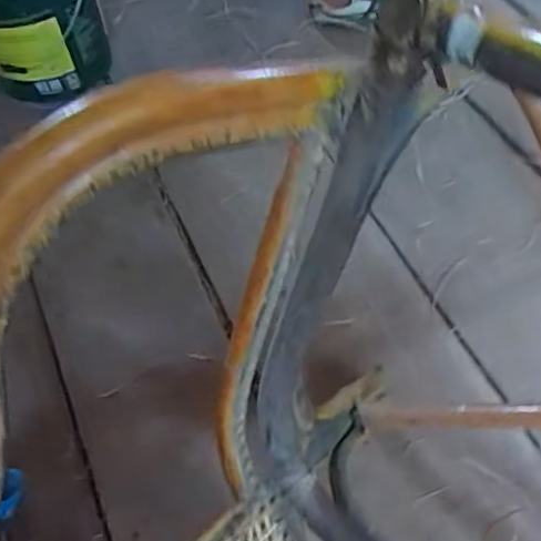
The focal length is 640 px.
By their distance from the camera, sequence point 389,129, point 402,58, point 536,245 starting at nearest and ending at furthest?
point 402,58
point 389,129
point 536,245

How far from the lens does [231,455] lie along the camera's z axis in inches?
22.49

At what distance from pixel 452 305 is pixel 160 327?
0.481 m

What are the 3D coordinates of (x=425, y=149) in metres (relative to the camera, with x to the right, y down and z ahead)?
(0.280, -0.220, 1.157)

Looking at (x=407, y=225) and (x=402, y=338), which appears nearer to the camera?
(x=402, y=338)

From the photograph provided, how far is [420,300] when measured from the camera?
1.002 m

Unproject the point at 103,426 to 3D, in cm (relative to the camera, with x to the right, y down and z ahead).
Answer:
(-24.7, 23.1, 96.7)

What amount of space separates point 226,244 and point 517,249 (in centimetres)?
52.8

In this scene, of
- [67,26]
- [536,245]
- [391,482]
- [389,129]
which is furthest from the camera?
[67,26]

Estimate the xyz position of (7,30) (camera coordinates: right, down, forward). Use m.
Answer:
(-0.483, -0.442, 1.203)

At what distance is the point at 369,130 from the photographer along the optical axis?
0.448 meters

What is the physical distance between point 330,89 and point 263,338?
0.215 m

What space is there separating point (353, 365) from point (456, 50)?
625mm

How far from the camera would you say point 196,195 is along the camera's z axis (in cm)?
120.2

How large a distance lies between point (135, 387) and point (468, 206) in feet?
2.095

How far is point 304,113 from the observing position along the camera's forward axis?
41.0cm

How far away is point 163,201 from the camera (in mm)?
1182

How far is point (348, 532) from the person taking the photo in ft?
1.903

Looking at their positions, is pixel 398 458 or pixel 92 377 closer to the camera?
pixel 398 458

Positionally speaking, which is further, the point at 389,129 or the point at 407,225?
the point at 407,225

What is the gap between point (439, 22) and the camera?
38.5 centimetres

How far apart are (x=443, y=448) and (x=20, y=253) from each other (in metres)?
0.739

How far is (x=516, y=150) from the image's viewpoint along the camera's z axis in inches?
45.48
